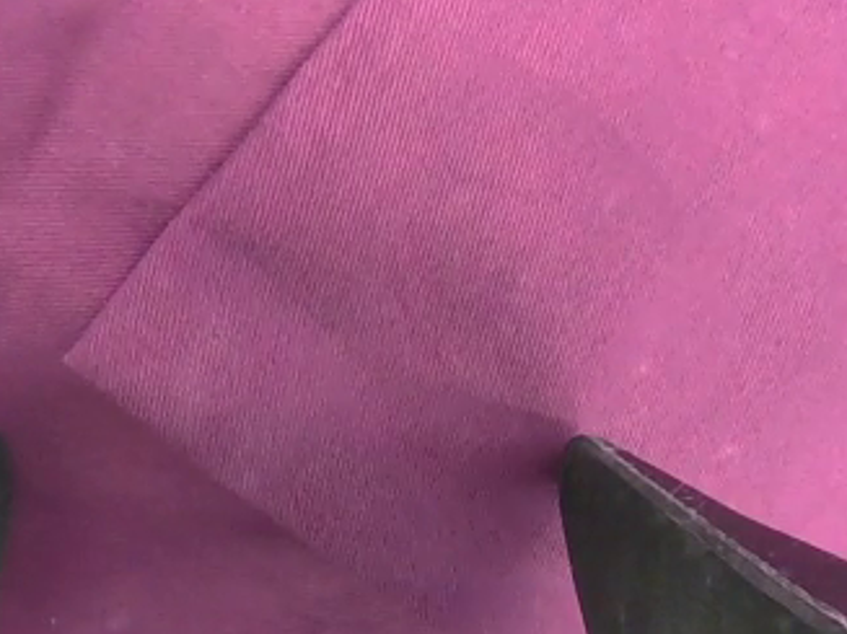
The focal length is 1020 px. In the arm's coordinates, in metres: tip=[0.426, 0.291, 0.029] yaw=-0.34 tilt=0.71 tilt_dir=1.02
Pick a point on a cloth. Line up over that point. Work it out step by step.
Cloth: at (291, 115)
Spot straight below the gripper: (273, 443)
Offset right in the image ~ 0.001 m
Offset up in the image ~ 0.050 m
Image right, in the arm's axes = (cos(yaw), sin(yaw)) = (cos(-0.34), sin(-0.34)) = (0.943, -0.333)
Image up, in the arm's axes = (-sin(yaw), cos(yaw)) = (0.333, 0.943)
Move = offset right * image right + offset up * image up = 0.001 * (0.943, -0.333) + 0.050 * (0.333, 0.943) = (0.018, 0.047) m
Goal = tip + move = (0.426, 0.291) + (0.018, 0.047) = (0.444, 0.338) m
Length of the move = sqrt(0.018**2 + 0.047**2) = 0.050 m
Lined up already (within 0.02 m)? 0.050 >= 0.02, so no
